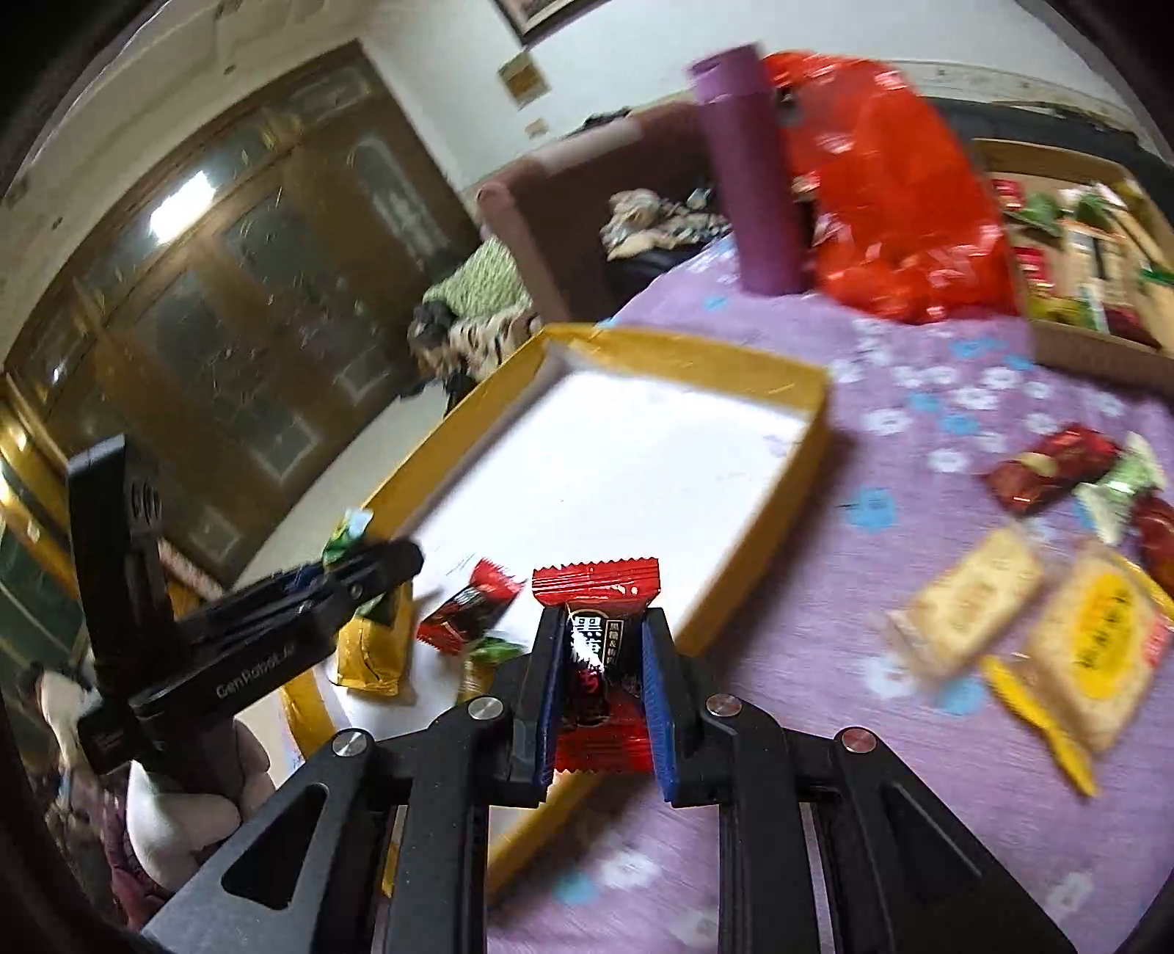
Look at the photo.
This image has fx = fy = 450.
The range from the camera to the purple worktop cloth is 0.209 metres.
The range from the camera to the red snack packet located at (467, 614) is 0.230 metres.
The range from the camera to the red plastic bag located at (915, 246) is 0.229 metres.
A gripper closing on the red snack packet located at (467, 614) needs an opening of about 0.026 metres.
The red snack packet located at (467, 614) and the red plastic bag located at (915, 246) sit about 0.391 metres from each other.
